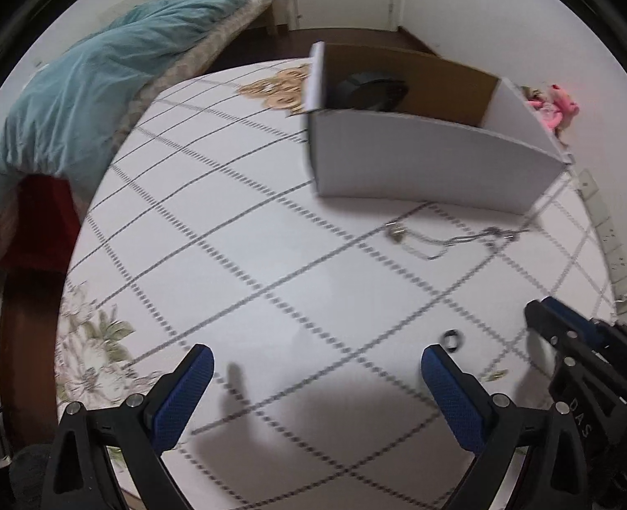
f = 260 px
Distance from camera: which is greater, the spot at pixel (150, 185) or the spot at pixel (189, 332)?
The spot at pixel (150, 185)

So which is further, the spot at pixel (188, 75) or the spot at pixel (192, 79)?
The spot at pixel (188, 75)

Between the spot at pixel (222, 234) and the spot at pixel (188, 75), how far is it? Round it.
Around 18 inches

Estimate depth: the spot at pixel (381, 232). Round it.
Around 6 inches

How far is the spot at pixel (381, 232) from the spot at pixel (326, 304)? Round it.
Around 2 inches

